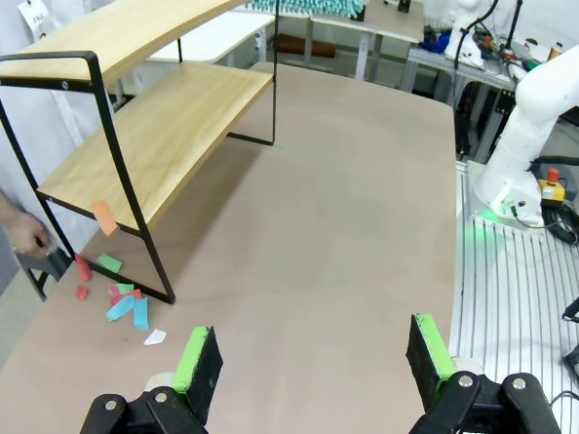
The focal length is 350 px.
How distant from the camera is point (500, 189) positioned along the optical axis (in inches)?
31.03

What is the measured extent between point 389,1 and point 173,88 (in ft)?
7.73

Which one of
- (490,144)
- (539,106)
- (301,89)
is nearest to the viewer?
(539,106)

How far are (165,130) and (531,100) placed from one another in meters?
0.73

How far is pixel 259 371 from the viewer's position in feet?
1.39

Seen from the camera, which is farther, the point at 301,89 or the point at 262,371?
the point at 301,89

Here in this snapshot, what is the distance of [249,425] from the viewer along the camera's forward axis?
373 mm

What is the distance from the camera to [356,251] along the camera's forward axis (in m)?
0.56

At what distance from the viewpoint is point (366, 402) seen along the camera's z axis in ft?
1.30

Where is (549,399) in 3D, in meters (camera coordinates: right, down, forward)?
(0.512, 0.356, 0.494)

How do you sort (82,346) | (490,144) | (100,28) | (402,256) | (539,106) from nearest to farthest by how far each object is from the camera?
(100,28)
(82,346)
(402,256)
(539,106)
(490,144)

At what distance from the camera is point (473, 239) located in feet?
2.54

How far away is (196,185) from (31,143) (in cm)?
34.8

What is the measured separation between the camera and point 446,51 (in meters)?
1.68

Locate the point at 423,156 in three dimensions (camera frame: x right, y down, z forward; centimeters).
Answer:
(29.7, -13.5, 74.2)

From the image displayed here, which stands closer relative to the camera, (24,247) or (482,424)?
(482,424)

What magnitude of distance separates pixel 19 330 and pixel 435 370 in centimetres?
178.6

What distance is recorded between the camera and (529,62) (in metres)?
1.60

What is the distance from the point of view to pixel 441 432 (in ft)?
0.23

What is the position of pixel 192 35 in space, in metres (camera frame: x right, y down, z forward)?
(-0.376, -0.705, 1.219)

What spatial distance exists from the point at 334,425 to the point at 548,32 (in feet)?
11.95

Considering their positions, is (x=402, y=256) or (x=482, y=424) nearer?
(x=482, y=424)

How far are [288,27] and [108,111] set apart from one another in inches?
129.87
